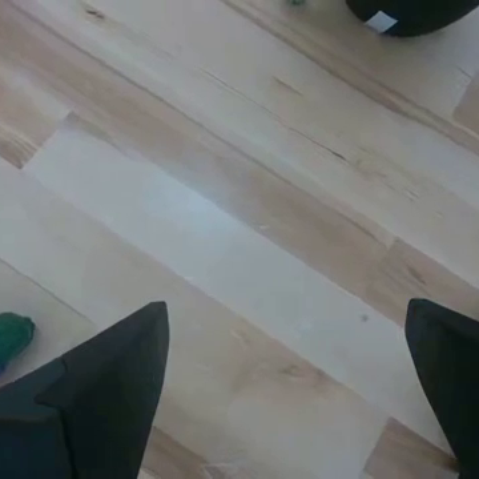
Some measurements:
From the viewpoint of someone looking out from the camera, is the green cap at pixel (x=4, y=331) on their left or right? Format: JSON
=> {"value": "left"}
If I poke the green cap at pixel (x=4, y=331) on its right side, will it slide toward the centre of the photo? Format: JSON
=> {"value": "no"}
